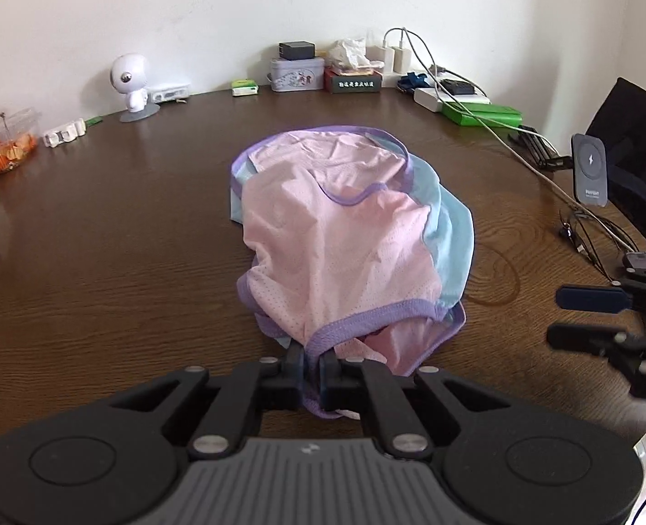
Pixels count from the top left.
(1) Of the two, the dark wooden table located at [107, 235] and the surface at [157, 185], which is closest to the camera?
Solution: dark wooden table located at [107, 235]
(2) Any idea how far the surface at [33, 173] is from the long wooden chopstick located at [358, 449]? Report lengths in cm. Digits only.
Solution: long wooden chopstick not visible
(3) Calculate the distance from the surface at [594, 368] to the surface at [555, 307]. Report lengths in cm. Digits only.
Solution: 6.7
